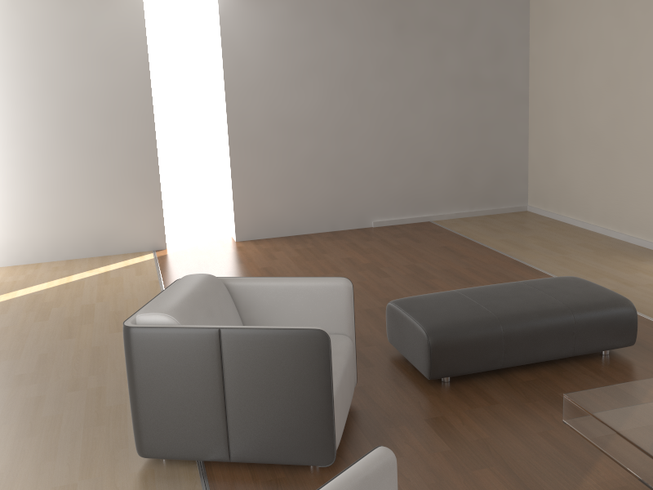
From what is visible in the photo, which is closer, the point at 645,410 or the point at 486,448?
the point at 645,410

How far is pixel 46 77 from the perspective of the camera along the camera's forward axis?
6.67 m

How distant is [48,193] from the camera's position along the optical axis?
22.6 ft

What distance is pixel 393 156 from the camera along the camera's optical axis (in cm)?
776

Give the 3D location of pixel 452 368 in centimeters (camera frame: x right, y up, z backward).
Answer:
(66, -65, -383)

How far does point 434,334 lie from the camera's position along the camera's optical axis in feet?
12.4

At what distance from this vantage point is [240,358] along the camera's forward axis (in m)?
3.01

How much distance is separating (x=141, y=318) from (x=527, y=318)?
205cm

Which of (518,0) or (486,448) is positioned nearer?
(486,448)

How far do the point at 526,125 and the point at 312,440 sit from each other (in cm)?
598

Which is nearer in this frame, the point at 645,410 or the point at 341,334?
the point at 645,410

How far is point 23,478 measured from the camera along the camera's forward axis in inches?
125

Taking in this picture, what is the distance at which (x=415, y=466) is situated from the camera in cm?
313

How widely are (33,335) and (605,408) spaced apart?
3754 millimetres

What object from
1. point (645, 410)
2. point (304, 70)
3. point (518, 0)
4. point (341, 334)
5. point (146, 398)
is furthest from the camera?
point (518, 0)

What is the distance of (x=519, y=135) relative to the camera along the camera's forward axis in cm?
812

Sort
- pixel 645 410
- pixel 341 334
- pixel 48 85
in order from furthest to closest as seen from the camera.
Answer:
pixel 48 85 > pixel 341 334 > pixel 645 410

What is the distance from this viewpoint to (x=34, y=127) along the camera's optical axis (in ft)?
22.1

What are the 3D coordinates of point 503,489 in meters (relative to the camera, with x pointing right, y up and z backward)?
(0.71, -0.98, -2.94)

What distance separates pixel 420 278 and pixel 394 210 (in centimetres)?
214

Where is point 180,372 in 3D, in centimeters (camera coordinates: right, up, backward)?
(-61, -54, -307)

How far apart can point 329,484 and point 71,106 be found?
5.82 m

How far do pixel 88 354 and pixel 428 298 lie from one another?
7.07ft
